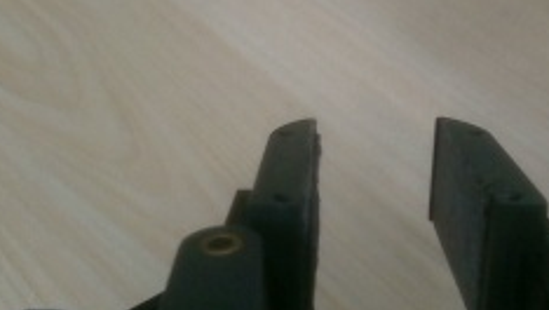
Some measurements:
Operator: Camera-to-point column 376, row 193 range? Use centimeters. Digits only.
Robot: 14.2
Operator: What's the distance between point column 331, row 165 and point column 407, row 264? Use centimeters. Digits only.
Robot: 3.4
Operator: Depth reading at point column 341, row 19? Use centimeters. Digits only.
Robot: 15.6
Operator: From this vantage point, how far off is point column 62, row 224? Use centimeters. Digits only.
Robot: 15.8
